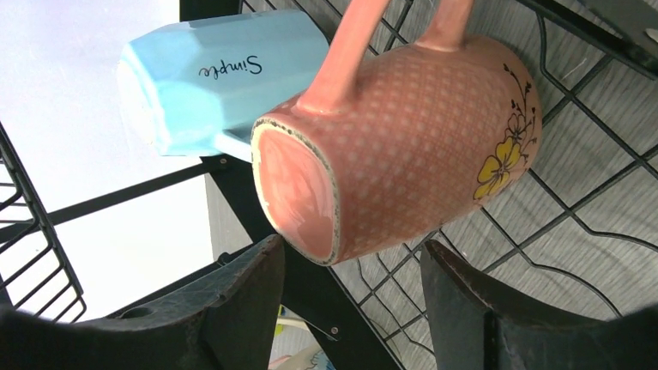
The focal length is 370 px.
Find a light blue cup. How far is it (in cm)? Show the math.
Pixel: (208, 71)
Endpoints: (217, 18), (233, 155)
Size in pixels = sqrt((233 - 217)^2 + (155 - 18)^2) = 138 px
Physical size ≈ 7.7 cm
Distance from the camera = focal length * physical size / size in pixels = 370 * 7.7 / 138 = 20.6 cm
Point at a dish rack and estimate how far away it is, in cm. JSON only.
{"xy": [569, 237], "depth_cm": 17.5}
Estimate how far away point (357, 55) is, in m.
0.108
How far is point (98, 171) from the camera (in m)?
0.496
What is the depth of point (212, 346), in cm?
7.6
